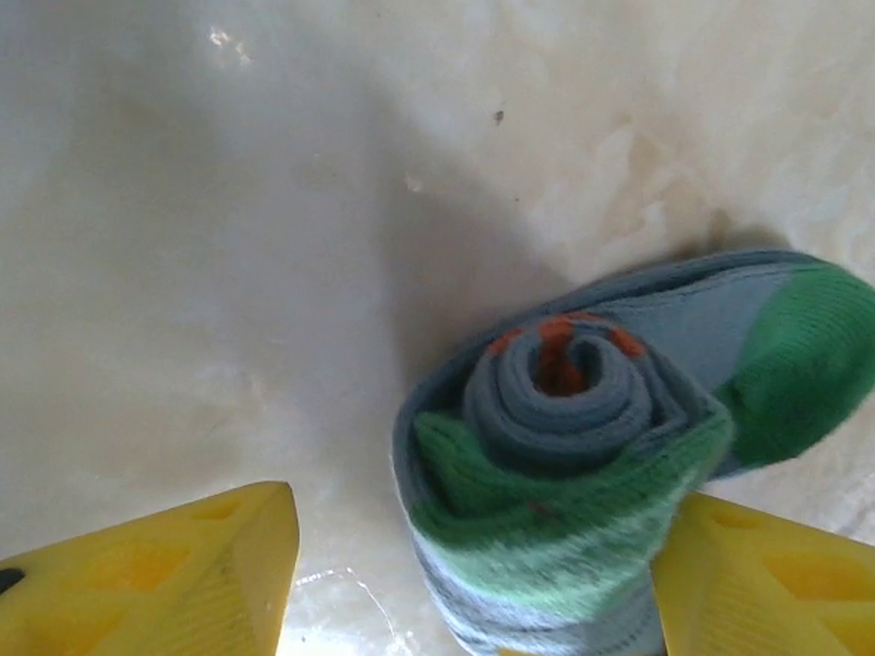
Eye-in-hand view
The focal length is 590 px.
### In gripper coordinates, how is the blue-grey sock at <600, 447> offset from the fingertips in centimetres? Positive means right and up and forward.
(+1.8, +1.5, -0.1)

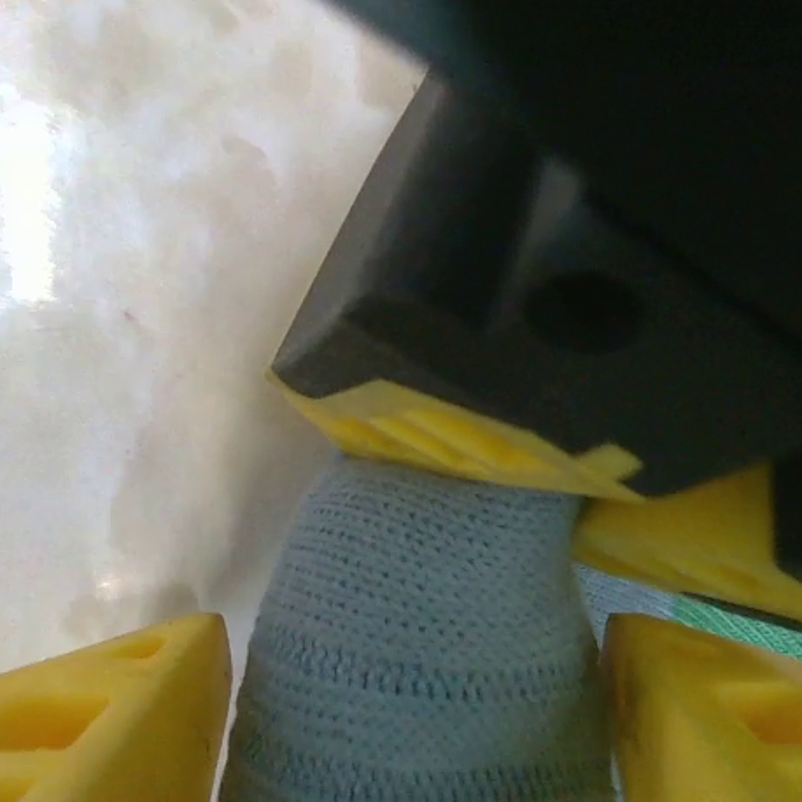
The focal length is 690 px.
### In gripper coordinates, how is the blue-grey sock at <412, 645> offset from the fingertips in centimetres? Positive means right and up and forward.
(-0.1, +1.8, -1.7)

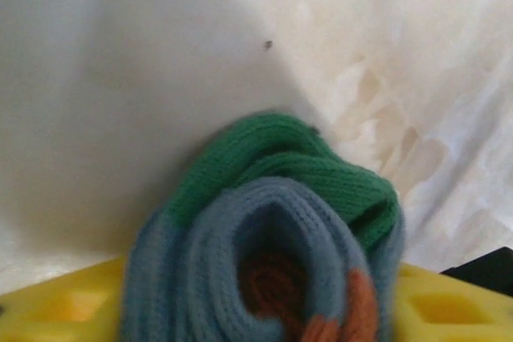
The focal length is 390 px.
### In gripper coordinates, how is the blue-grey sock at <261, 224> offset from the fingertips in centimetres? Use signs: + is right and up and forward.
(+0.1, +2.4, -1.2)

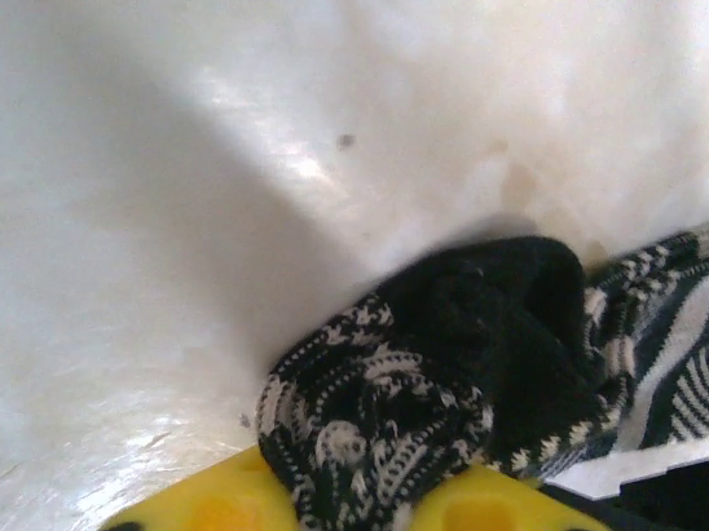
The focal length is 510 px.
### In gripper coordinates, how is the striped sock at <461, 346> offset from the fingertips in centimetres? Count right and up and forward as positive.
(+1.7, +2.7, +0.0)

